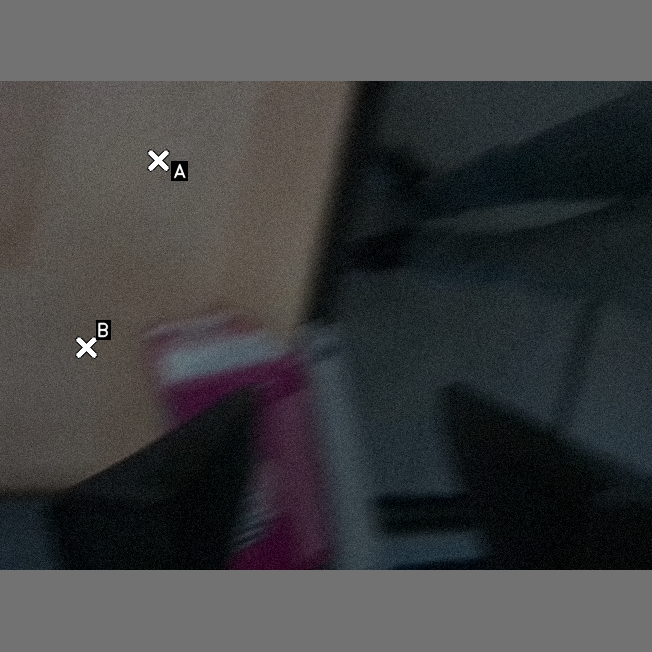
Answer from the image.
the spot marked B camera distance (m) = 0.224
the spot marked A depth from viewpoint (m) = 0.226
